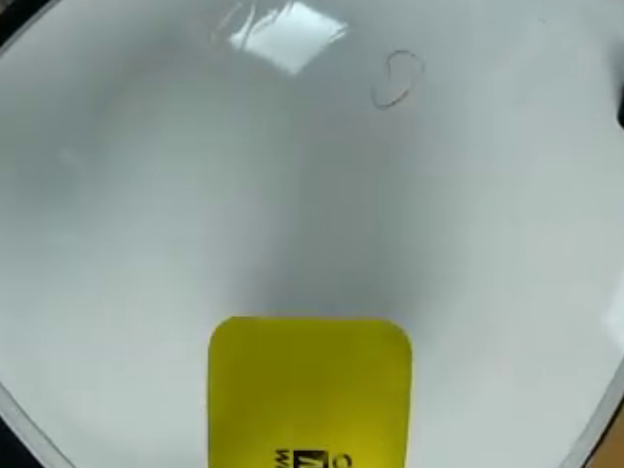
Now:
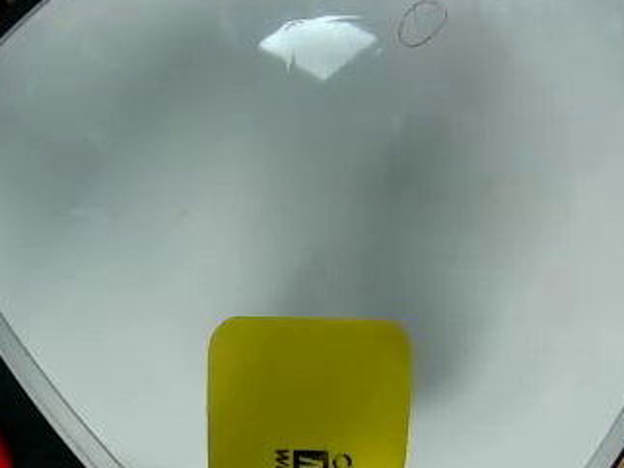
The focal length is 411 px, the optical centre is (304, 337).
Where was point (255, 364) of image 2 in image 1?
moved
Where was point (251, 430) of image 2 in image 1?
moved
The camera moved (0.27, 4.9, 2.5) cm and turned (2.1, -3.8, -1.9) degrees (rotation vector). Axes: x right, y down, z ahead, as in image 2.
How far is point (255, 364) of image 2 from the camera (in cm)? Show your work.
Match in image 1: it moved, so can't triangulate
Depth ~ 9.3 cm
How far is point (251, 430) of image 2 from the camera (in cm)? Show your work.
Match in image 1: it moved, so can't triangulate
Depth ~ 9.0 cm
